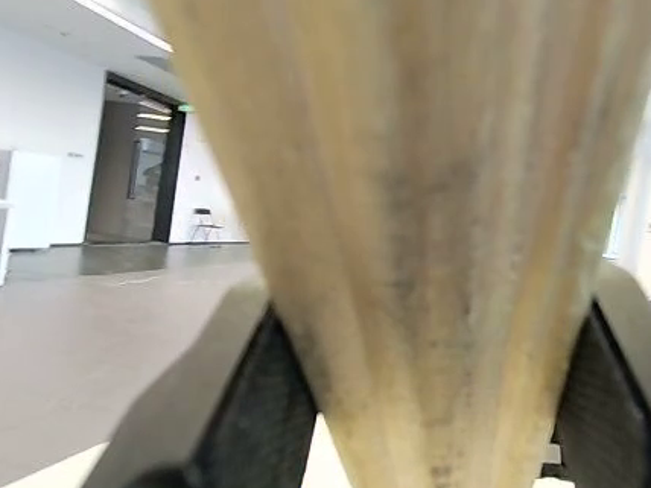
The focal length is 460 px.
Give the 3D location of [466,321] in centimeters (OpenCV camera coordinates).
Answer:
(1.9, 1.0, 6.0)

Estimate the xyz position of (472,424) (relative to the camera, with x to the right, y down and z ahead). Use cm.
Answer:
(2.3, 2.8, 6.9)

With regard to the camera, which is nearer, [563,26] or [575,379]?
[563,26]

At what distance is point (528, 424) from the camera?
0.231 feet

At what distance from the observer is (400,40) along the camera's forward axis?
0.048 m

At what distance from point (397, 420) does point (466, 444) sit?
0.039ft

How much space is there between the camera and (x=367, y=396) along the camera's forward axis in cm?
7.1

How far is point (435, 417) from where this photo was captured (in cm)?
6.9

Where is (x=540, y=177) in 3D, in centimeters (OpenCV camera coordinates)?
(2.6, -0.8, 5.2)

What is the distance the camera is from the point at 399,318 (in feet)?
0.202

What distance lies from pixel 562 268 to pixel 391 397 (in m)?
0.032

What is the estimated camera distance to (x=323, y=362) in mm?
72

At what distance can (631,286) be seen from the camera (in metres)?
0.064

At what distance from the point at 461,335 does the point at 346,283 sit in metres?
0.017

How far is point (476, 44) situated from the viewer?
46 millimetres

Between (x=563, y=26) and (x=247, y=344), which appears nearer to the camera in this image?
(x=563, y=26)

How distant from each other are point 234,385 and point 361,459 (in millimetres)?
32

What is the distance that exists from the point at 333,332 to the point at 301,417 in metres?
0.020

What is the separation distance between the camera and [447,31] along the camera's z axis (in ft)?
0.152

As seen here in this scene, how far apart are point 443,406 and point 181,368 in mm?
37
